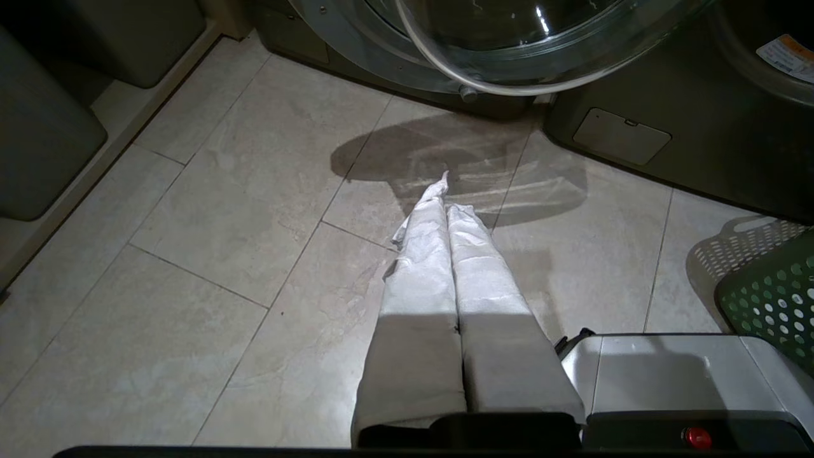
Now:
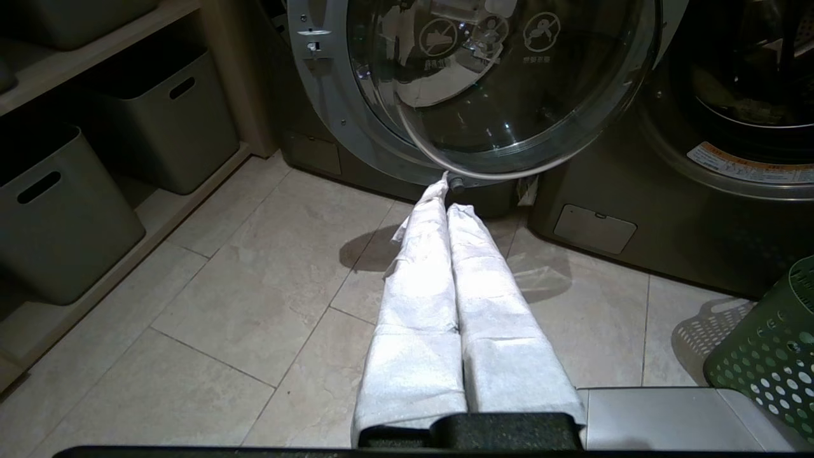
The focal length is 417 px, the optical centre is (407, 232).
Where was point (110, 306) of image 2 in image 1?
[82, 220]
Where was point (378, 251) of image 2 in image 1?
[374, 157]
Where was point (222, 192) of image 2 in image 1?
[191, 83]
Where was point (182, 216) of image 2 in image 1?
[148, 115]
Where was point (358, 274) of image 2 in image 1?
[351, 184]
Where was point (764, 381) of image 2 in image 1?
[783, 316]
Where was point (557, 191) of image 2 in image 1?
[584, 92]
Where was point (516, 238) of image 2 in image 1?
[529, 143]
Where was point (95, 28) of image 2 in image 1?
out of view
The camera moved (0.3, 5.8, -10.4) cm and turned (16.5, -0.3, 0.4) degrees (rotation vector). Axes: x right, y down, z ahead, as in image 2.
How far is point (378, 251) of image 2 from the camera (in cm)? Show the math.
Match in image 1: (374, 157)
Lens distortion: small
With the camera's turn undone = (374, 157) rotated by (-16.5, 0.3, -0.4) degrees = (376, 278)
Disparity in y = 278 - 251 = 27 px
Pixels from centre = 278 - 232 = 46 px
Depth = (focal length * move down - pixels from centre * move ahead) / disparity = (417 * 5.8 - 46 * (-10.4)) / 27 = (2418.6 - (-478.4)) / 27 = 2897 / 27 = 107.3 cm
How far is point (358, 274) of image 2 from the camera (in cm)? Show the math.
Match in image 1: (351, 184)
Lens distortion: small
With the camera's turn undone = (351, 184) rotated by (-16.5, 0.3, -0.4) degrees = (353, 305)
Disparity in y = 305 - 274 = 31 px
Pixels from centre = 305 - 232 = 73 px
Depth = (focal length * move down - pixels from centre * move ahead) / disparity = (417 * 5.8 - 73 * (-10.4)) / 31 = (2418.6 - (-759.2)) / 31 = 3177.8 / 31 = 102.5 cm
